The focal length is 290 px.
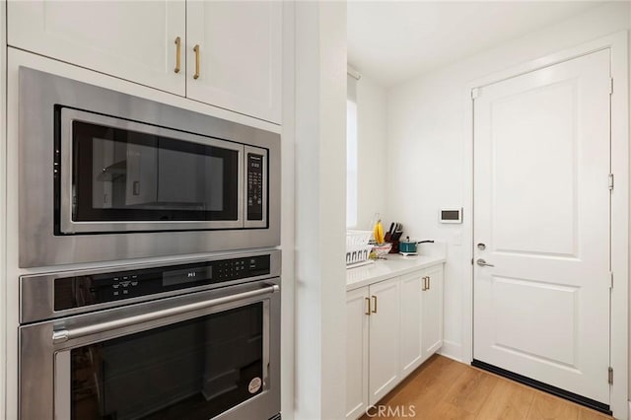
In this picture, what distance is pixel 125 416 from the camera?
771 millimetres

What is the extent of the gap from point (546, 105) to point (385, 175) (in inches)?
56.0

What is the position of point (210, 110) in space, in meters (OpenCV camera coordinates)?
(-0.35, -0.33, 0.95)

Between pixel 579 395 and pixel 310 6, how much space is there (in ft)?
9.50

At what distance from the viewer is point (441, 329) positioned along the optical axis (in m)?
2.59

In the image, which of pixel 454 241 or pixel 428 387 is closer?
pixel 428 387

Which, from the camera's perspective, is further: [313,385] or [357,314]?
[357,314]

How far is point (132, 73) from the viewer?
79cm

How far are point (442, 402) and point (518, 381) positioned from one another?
73cm

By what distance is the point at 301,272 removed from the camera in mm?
1171

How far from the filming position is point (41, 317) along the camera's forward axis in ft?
2.12

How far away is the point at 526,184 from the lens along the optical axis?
7.20ft

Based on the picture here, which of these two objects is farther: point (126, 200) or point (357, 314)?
point (357, 314)

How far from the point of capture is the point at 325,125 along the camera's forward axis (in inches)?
43.7

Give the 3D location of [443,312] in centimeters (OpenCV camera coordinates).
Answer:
(117, 94, 263)

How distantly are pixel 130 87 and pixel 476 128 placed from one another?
2558mm

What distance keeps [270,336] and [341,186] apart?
2.12ft

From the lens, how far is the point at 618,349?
5.95ft

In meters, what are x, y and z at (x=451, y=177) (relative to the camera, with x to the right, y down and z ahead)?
(1.24, -0.29, 2.62)

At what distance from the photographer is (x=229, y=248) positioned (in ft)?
3.23

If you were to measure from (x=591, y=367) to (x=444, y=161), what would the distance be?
181 cm

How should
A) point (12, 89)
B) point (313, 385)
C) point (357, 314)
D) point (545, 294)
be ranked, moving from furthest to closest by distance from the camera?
point (545, 294) → point (357, 314) → point (313, 385) → point (12, 89)

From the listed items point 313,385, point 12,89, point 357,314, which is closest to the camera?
point 12,89
